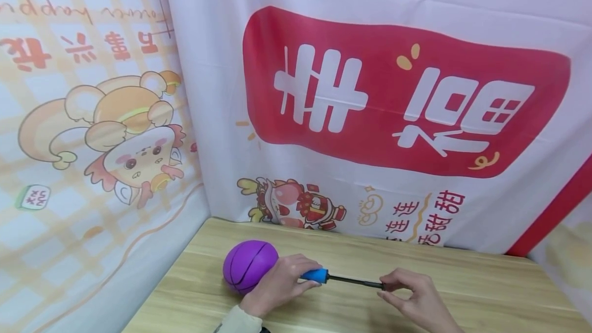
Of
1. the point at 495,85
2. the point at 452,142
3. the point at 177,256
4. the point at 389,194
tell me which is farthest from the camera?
the point at 177,256

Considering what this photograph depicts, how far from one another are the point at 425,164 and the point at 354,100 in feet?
0.838

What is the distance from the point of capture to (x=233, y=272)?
511 millimetres

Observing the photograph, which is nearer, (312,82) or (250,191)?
(312,82)

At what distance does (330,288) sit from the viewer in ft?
1.902

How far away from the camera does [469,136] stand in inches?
19.79

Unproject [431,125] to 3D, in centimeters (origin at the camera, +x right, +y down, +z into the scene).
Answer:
(29.4, -9.9, 50.1)

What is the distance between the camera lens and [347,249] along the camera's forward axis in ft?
2.252

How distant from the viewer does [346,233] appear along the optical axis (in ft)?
2.482

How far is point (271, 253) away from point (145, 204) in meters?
0.313

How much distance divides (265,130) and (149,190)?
1.012 feet

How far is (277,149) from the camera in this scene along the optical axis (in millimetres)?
622

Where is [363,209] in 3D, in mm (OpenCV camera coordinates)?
(193, 136, 665)

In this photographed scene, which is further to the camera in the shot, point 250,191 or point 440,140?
point 250,191

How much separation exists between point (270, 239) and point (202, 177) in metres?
0.290

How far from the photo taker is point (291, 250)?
681mm

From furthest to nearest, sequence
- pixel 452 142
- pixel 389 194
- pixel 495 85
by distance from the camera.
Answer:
pixel 389 194, pixel 452 142, pixel 495 85

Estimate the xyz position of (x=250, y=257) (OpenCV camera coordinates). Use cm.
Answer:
(-10.0, 22.2, 52.1)

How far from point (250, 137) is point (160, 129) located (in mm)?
206

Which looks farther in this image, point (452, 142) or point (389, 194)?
point (389, 194)

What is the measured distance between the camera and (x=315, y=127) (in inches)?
21.38

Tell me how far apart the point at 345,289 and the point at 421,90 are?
535mm

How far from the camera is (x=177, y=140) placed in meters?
0.600
